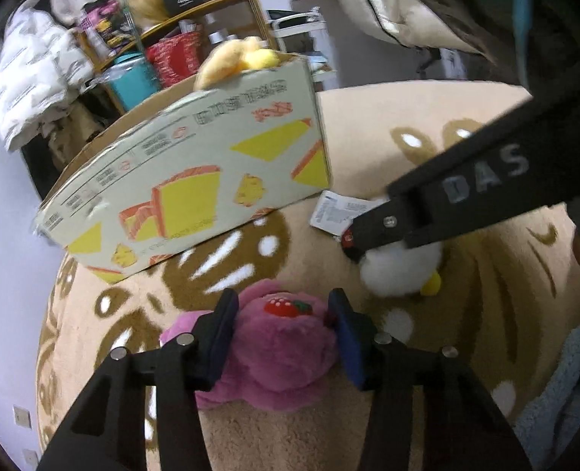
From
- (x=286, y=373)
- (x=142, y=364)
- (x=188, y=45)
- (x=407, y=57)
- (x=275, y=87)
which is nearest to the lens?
(x=142, y=364)

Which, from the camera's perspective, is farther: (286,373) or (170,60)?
(170,60)

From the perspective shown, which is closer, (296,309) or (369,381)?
(369,381)

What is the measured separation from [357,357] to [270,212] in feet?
0.47

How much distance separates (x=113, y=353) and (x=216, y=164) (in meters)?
0.12

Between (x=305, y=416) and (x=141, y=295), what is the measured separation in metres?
0.17

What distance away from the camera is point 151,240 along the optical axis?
0.17 meters

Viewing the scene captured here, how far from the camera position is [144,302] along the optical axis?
0.17m

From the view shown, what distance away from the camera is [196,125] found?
11.8cm

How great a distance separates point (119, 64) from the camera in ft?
1.73

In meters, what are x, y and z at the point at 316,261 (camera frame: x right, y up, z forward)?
(0.019, -0.018, 0.161)

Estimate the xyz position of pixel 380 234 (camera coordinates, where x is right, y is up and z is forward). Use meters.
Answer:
(0.045, 0.000, 0.111)

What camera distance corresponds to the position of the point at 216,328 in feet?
0.28

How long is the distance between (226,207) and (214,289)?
0.208 ft

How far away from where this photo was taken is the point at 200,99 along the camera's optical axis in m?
0.11

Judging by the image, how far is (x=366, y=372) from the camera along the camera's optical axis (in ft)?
0.21

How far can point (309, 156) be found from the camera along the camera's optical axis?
0.540ft

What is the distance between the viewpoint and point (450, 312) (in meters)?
0.12

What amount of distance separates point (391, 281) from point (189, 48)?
1.00 meters

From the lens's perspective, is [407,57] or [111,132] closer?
[111,132]

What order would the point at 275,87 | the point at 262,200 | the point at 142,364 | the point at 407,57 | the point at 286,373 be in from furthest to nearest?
the point at 407,57 → the point at 262,200 → the point at 275,87 → the point at 286,373 → the point at 142,364

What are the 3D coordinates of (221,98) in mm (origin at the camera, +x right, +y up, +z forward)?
(-38, 78, 112)

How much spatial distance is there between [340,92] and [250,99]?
11.72 inches
